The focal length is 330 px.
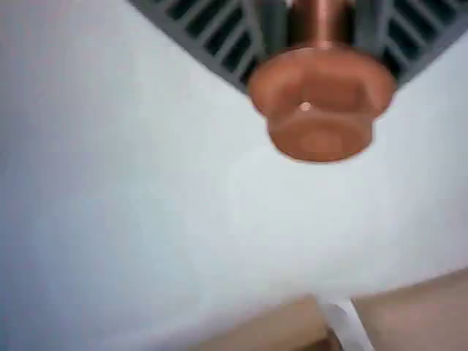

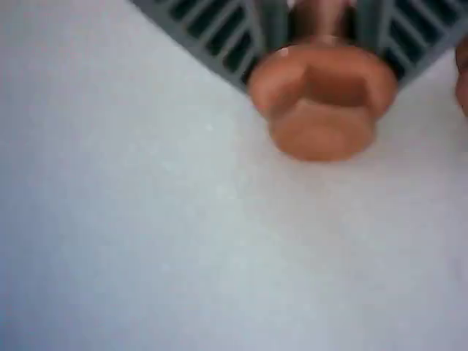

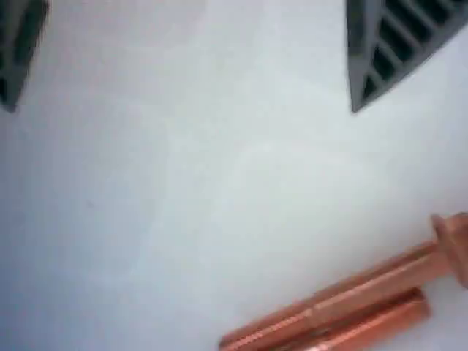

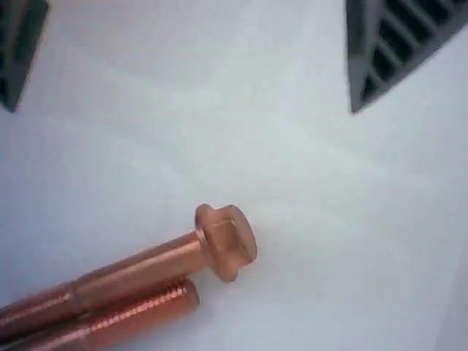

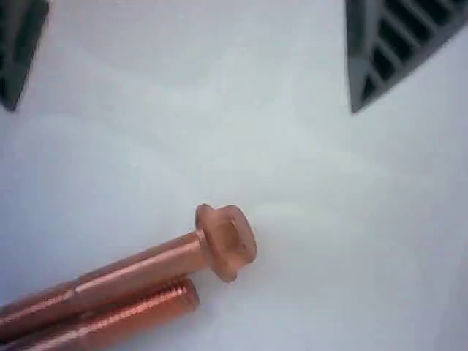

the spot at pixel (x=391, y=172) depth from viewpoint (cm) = 20.3
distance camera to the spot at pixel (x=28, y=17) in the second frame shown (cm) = 11.6
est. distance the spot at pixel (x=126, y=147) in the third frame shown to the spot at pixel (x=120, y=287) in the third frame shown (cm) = 8.7
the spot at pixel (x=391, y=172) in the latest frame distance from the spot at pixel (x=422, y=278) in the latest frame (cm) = 6.6
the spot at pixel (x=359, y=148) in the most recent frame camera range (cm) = 20.4
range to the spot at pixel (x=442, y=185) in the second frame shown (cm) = 13.1
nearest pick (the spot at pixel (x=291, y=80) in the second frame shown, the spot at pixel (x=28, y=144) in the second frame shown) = spot at pixel (x=291, y=80) in the second frame shown
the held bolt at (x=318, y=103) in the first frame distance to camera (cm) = 7.0
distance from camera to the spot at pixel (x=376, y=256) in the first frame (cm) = 25.2
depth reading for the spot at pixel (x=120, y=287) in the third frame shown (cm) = 20.5
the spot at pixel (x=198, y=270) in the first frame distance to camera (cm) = 28.0
